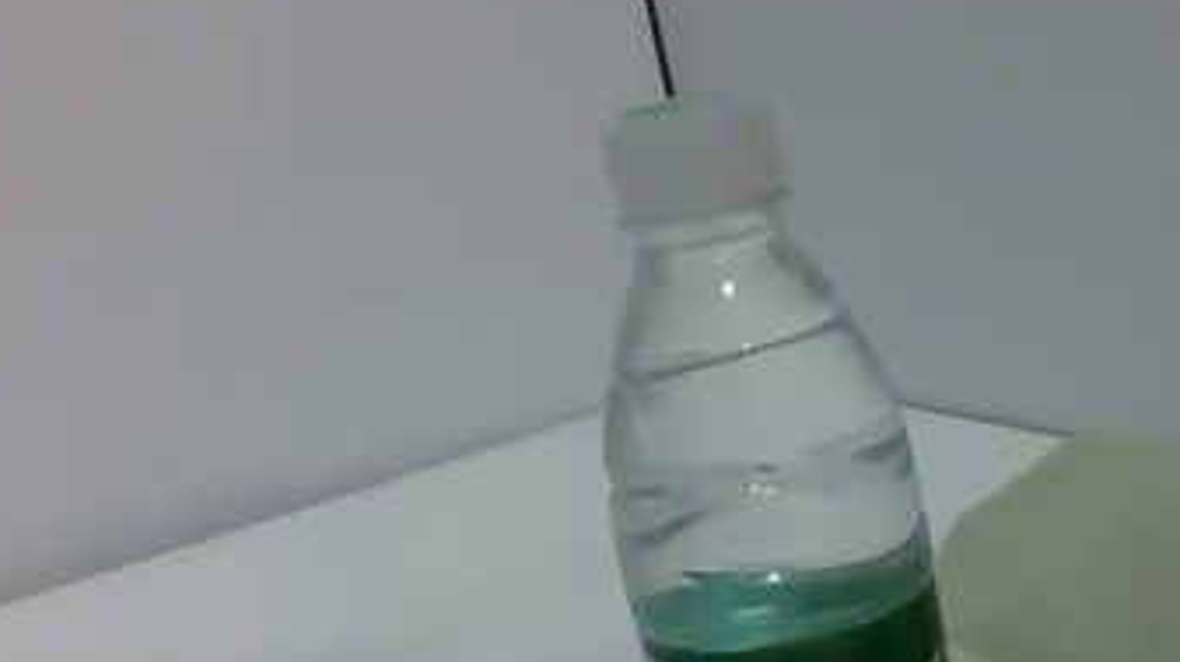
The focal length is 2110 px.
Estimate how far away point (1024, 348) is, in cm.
79.3
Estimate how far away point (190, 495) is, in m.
0.876
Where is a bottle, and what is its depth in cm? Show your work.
Pixel: (768, 530)
Edges: (624, 584), (927, 527)
Span in the image = sqrt((927 - 624)**2 + (584 - 527)**2) = 308 px
True span ~ 5.9 cm
Distance = focal length * true span / span in the image = 2110 * 5.9 / 308 = 40.4 cm
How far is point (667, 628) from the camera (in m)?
0.404
